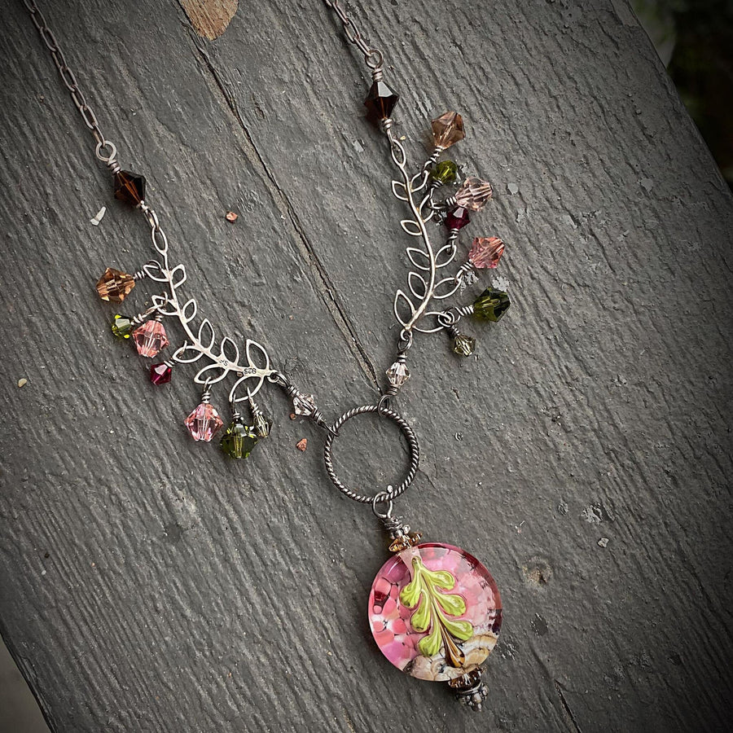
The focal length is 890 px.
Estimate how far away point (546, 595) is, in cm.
16.1
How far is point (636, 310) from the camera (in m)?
0.165
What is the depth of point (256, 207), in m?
0.161
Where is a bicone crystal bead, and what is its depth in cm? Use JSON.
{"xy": [379, 102], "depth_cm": 15.9}
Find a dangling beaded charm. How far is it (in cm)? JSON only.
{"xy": [204, 419], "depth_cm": 15.4}
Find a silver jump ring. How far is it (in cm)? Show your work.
Position in the image: (392, 489)
Edge pixels: (367, 405), (379, 515)
Apparent size = sqrt((379 - 367)**2 + (515 - 405)**2) = 111 px
Physical size ~ 2.0 cm
Distance = focal length * physical size / apparent size = 890 * 2.0 / 111 = 16.0 cm
